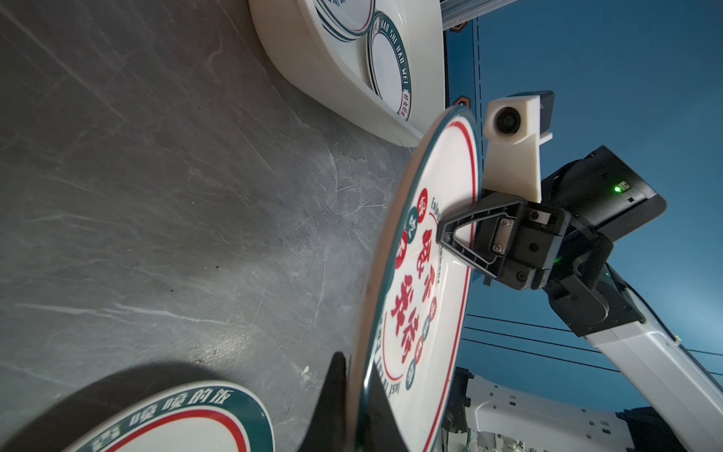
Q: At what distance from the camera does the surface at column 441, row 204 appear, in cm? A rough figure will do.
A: 17
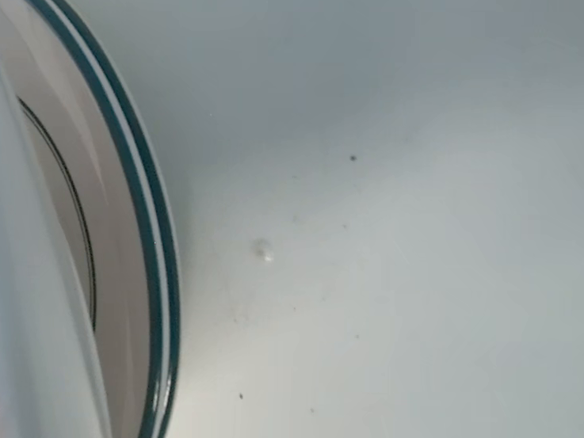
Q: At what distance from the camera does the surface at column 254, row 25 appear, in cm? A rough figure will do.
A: 13
